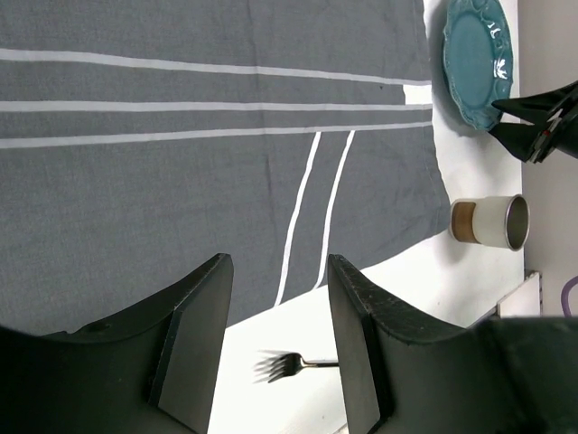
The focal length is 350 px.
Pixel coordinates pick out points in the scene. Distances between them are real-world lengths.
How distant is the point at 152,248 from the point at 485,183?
537mm

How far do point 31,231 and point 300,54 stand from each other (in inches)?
10.26

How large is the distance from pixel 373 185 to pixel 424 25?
0.224 meters

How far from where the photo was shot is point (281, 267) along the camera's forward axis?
33.7 cm

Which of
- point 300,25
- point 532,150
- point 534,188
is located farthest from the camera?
point 534,188

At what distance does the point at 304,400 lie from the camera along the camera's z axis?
1.206 ft

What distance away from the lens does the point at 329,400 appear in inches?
15.33

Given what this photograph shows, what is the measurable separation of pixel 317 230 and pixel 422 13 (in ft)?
1.034

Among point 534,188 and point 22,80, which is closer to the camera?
point 22,80

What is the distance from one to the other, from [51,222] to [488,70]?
613 mm

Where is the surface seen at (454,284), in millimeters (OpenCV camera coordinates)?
(251, 96, 540)

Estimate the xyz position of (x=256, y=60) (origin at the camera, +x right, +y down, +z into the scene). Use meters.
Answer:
(-0.031, -0.139, 0.302)

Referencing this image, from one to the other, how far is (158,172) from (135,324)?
0.668 feet

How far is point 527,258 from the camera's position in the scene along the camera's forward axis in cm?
75.1

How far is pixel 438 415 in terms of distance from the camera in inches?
1.87

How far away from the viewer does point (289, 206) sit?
337mm

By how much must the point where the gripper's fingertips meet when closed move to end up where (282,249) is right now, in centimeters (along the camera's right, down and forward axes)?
(-0.3, 0.9, 18.6)

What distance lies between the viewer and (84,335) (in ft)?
0.214

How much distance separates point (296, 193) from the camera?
0.341 m

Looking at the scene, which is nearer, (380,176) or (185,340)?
(185,340)

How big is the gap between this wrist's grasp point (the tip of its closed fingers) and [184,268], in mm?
153

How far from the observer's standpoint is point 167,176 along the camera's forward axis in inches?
10.42

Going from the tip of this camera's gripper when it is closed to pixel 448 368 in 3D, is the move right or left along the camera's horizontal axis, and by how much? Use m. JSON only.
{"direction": "right", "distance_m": 0.025}

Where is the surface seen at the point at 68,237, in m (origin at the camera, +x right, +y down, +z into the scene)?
(-0.146, 0.010, 0.228)

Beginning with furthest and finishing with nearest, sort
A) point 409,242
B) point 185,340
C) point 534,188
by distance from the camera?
point 534,188, point 409,242, point 185,340

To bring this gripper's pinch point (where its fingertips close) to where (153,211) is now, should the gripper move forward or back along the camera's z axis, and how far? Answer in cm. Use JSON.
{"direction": "forward", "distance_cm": 11.1}

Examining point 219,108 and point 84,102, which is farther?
point 219,108
